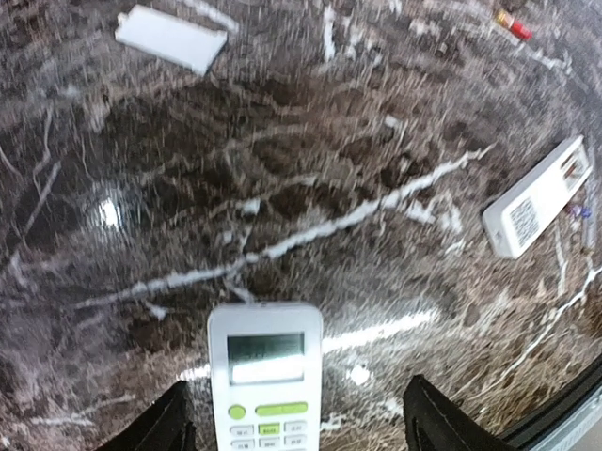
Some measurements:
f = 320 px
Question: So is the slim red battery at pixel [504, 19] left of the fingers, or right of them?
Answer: right

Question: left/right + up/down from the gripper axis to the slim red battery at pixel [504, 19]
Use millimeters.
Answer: right 178 / up 170

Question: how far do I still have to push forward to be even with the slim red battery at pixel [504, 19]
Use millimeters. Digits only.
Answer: 189

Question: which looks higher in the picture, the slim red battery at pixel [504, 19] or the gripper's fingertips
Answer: the slim red battery at pixel [504, 19]

